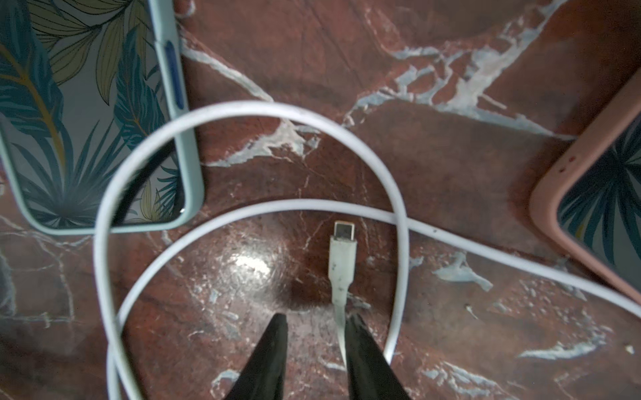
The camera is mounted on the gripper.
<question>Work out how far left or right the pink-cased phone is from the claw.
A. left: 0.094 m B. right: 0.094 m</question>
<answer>B.</answer>
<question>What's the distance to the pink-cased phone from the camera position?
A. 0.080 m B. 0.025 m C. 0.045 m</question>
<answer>A.</answer>
